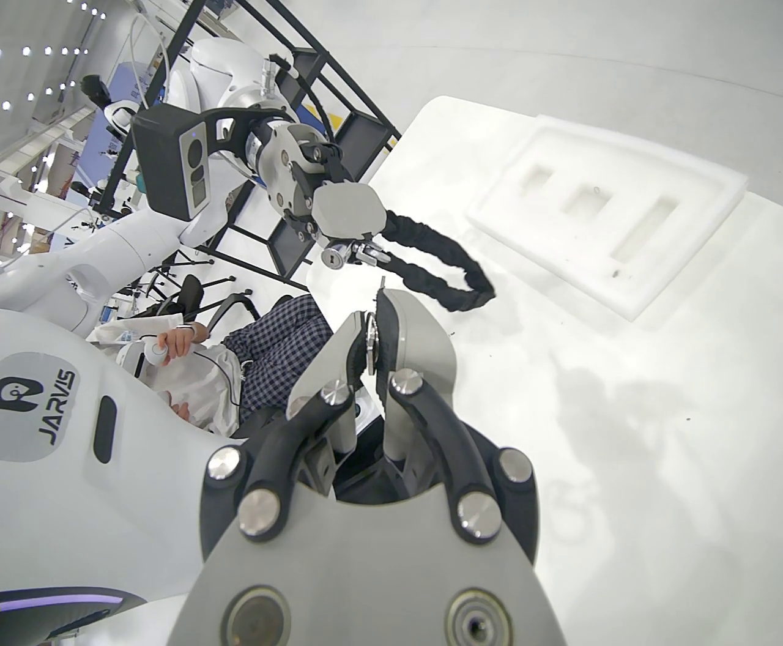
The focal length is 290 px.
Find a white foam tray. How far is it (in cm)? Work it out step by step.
Location: (607, 209)
Edge pixels: (561, 276), (644, 140)
Apparent span = √((644 − 561)² + (276 − 140)²) = 159 px
Actual span ≈ 21.2 cm
Distance from the camera = focal length × actual span / apparent span = 290 × 21.2 / 159 = 38.7 cm
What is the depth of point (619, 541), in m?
0.304
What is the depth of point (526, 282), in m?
0.454
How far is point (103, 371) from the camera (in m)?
0.278
